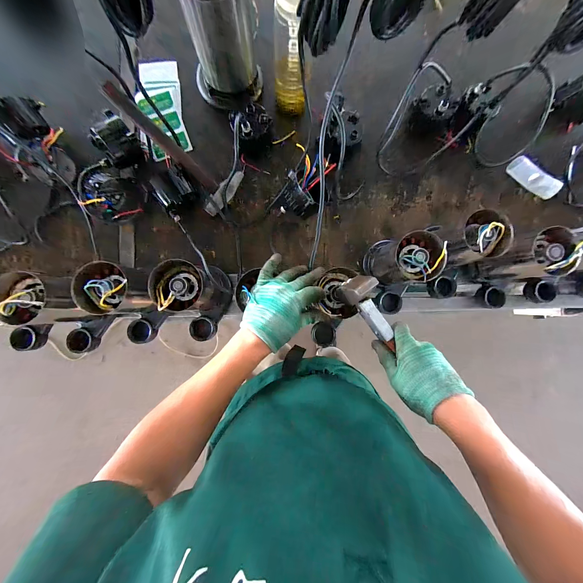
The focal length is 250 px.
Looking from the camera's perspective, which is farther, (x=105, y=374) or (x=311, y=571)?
(x=105, y=374)

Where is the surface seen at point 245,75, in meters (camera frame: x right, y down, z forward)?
(-0.100, -0.469, 0.537)

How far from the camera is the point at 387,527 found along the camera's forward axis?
179 mm

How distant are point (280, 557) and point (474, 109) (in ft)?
2.743

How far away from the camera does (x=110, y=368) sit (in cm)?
132.8

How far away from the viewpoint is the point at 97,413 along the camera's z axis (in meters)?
1.292

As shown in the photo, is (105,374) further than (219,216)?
Yes

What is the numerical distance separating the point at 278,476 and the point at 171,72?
856 mm

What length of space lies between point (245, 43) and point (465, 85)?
51.8 centimetres

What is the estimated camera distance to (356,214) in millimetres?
612

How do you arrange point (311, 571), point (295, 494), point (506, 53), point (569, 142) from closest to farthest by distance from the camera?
point (311, 571) → point (295, 494) → point (506, 53) → point (569, 142)

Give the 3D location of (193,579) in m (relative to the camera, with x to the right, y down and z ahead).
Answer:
(-0.062, 0.183, 0.158)

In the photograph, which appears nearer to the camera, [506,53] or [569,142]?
[506,53]

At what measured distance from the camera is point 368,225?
611mm

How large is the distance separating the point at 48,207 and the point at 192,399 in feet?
2.024

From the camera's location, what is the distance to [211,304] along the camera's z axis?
0.568 meters

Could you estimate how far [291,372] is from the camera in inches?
17.78

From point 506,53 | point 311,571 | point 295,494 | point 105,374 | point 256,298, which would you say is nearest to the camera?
point 311,571

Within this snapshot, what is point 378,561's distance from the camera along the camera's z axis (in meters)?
0.158

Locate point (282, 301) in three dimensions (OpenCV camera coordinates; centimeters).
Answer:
(-1.3, 1.5, 36.9)

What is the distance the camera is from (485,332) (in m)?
2.051

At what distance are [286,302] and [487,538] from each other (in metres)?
0.298

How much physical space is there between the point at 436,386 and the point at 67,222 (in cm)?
82.9
